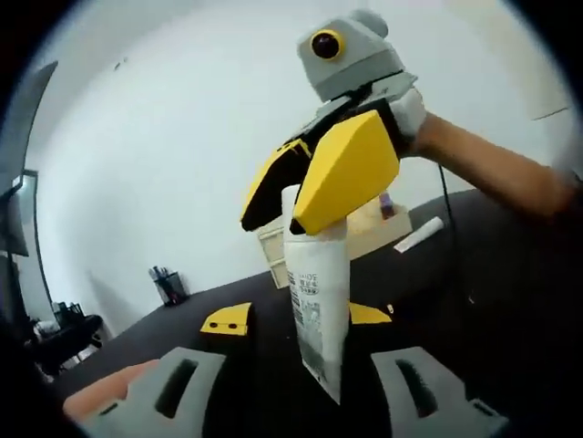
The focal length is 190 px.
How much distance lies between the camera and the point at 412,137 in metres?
0.072

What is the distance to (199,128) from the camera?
0.585 metres

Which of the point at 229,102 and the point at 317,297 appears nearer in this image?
the point at 317,297

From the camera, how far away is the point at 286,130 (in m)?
0.599

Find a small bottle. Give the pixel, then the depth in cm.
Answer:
(388, 203), 42.7 cm

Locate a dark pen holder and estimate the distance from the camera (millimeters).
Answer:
[168,286], 505 millimeters

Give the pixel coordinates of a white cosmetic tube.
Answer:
(319, 310)

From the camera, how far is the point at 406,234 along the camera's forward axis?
405mm

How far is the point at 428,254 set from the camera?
26.0 centimetres

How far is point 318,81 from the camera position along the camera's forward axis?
0.126 meters

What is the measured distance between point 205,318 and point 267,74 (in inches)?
32.03

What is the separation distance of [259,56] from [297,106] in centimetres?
33.0

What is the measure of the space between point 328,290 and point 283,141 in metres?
0.602

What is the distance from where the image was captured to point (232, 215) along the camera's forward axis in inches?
23.51

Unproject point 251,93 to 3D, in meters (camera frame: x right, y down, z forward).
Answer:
(-0.161, -0.463, 0.590)

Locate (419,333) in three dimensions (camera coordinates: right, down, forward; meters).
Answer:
(0.108, 0.099, 0.121)

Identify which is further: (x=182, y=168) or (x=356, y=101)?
(x=182, y=168)

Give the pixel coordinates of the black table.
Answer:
(509,274)

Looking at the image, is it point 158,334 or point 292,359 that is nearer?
point 292,359

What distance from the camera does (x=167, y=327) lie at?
31.5 centimetres

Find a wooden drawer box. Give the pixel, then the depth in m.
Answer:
(365, 237), 0.402 m

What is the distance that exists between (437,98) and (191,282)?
1098 millimetres
